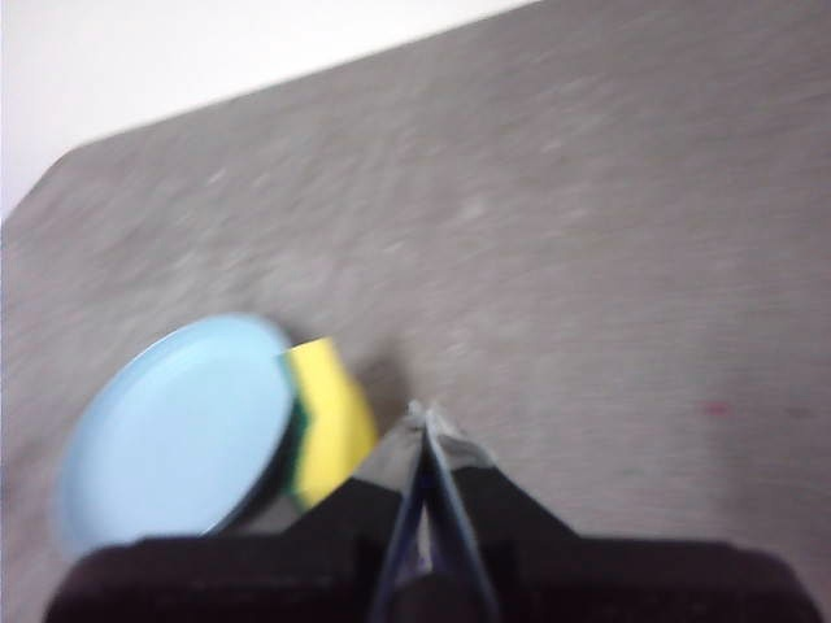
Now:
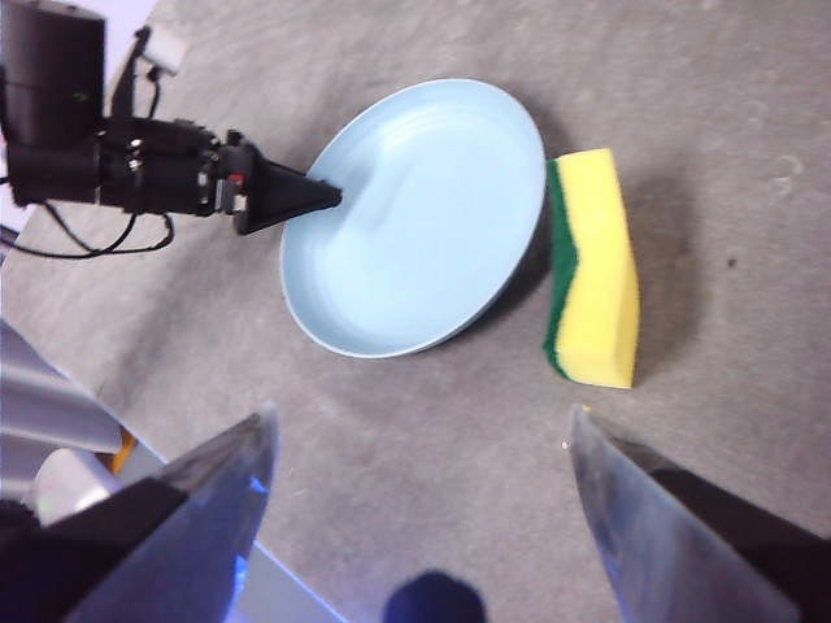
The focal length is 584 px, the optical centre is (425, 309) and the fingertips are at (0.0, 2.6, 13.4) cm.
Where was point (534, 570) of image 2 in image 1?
out of view
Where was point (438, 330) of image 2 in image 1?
[211, 517]
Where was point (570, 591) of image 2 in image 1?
out of view
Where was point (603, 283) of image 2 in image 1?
[332, 432]
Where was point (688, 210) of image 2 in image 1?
[399, 380]
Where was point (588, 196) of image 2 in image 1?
[313, 373]
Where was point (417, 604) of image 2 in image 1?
out of view
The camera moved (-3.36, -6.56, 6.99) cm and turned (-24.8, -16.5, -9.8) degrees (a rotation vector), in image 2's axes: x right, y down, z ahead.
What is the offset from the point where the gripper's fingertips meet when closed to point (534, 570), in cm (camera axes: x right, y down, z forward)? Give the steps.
In image 1: out of view, so can't triangulate
Depth ~ 28.6 cm
Right of the camera = (x - centre x) * depth / focal length = (534 - 425) * 28.6 / 584 = 5.3 cm
Down from the camera = (y - centre y) * depth / focal length = (570 - 309) * 28.6 / 584 = 12.8 cm
Offset = (right, down, depth) - fingertips = (5.3, 12.8, 28.6) - (0.0, 2.6, 13.4) = (5.3, 10.2, 15.2) cm
Between the fingers? no
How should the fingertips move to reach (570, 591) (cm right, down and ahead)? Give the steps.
In image 1: out of view, so can't triangulate
Depth ~ 27.5 cm
Right of the camera = (x - centre x) * depth / focal length = (570 - 425) * 27.5 / 584 = 6.8 cm
Down from the camera = (y - centre y) * depth / focal length = (591 - 309) * 27.5 / 584 = 13.3 cm
Offset = (right, down, depth) - fingertips = (6.8, 13.3, 27.5) - (0.0, 2.6, 13.4) = (6.8, 10.7, 14.1) cm
Between the fingers? no
